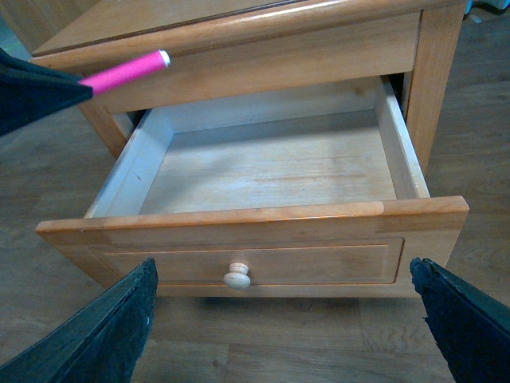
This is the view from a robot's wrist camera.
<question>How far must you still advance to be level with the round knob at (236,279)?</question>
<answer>137 mm</answer>
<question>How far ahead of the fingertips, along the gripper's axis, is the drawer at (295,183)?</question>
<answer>288 mm</answer>
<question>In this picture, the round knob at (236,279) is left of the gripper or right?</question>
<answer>left</answer>
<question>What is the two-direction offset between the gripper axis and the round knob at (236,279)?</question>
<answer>26 mm left, 142 mm down</answer>
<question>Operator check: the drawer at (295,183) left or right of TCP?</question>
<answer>right</answer>
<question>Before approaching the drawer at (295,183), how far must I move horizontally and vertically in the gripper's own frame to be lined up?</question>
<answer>42 mm right, 123 mm down</answer>
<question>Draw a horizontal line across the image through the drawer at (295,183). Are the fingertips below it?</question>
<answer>yes</answer>
